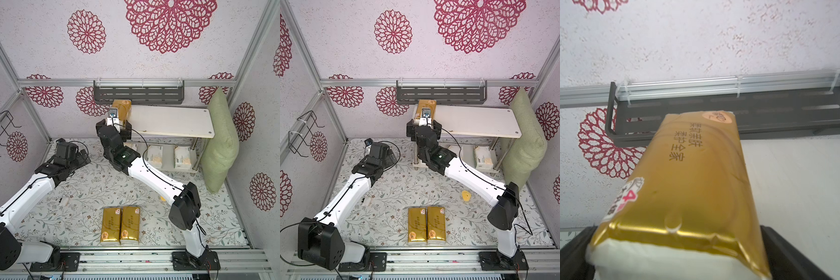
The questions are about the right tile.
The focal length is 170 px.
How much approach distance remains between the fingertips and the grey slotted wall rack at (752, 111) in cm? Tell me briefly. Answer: 27.4 cm in the pointing direction.
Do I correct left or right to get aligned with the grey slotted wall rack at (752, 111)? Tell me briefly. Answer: The answer is right.
